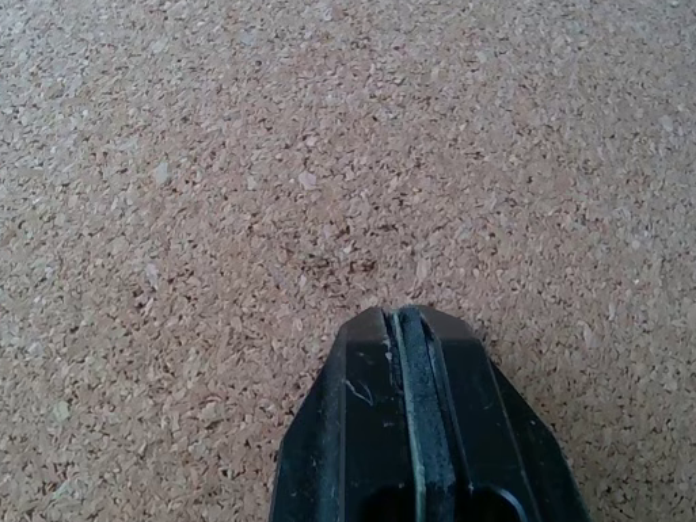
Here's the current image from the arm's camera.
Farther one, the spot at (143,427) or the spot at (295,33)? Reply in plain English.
Comparing the spot at (143,427) with the spot at (295,33), the object at greater depth is the spot at (295,33).

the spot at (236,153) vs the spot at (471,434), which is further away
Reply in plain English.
Seen from the camera, of the spot at (236,153) and the spot at (471,434) the further one is the spot at (236,153).

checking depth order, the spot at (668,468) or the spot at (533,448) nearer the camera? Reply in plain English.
Out of the spot at (668,468) and the spot at (533,448), closest to the camera is the spot at (533,448).

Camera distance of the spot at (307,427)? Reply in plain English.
In this image, the depth of the spot at (307,427) is roughly 71mm.

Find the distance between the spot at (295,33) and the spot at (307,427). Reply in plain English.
A string stretched from the spot at (295,33) to the spot at (307,427) would measure 105mm.

